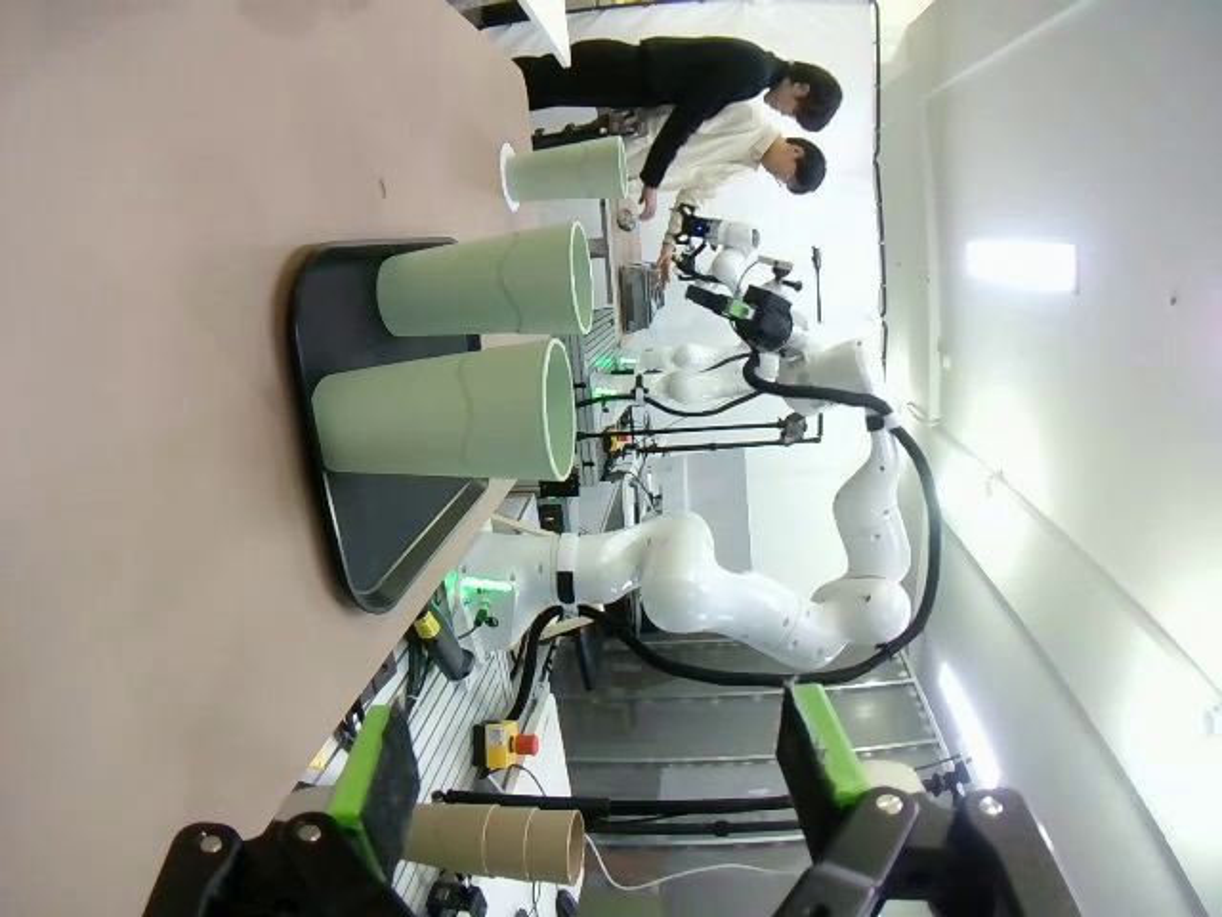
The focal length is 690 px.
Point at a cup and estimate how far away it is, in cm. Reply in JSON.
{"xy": [485, 411], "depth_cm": 37.9}
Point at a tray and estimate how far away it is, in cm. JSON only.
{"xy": [388, 524], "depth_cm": 51.5}
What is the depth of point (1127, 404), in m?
2.025
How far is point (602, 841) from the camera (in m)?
3.256
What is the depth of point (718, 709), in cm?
424.6
